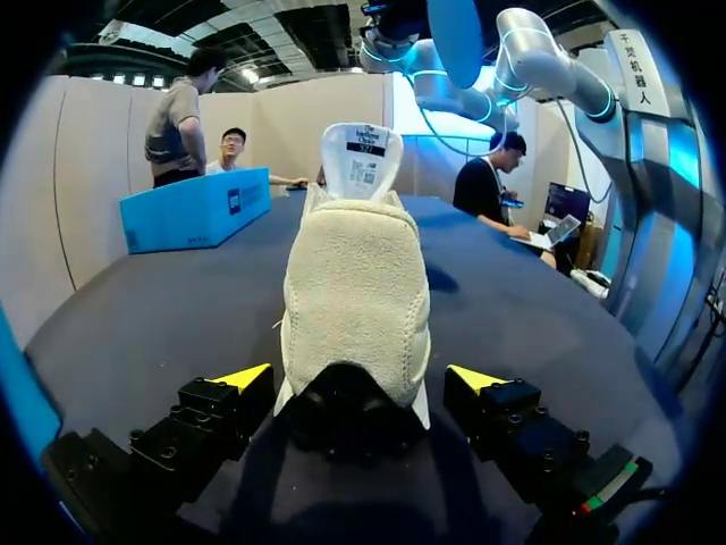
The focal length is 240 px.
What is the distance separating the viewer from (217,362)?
16.0 centimetres

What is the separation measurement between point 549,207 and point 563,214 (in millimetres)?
220

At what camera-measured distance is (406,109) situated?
1.662 metres

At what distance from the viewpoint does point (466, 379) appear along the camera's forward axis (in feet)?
0.294

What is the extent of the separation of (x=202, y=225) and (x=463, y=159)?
7.063 ft

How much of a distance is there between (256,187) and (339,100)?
200.8 centimetres

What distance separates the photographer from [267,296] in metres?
0.253

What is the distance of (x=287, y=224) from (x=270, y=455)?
20.10 inches

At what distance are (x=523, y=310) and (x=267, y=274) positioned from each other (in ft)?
1.064

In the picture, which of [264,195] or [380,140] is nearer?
[380,140]

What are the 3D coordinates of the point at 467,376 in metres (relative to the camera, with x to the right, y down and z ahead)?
(0.048, 0.044, 0.094)

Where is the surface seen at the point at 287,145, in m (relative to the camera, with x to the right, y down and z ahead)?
(-0.789, -1.418, 2.220)

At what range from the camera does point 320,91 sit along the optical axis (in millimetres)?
1877

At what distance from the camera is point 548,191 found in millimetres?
1873

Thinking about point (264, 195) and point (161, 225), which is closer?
point (161, 225)

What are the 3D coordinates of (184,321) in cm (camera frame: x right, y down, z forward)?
(-18.6, 4.6, 20.0)

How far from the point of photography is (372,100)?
1855mm

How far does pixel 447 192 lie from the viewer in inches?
80.31

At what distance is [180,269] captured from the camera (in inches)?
12.33

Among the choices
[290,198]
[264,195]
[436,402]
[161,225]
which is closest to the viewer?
[436,402]

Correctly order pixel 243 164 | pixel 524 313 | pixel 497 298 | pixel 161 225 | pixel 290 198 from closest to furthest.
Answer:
1. pixel 524 313
2. pixel 497 298
3. pixel 161 225
4. pixel 290 198
5. pixel 243 164

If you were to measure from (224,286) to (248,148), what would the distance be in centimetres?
268.9

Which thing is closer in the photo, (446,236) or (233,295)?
(233,295)
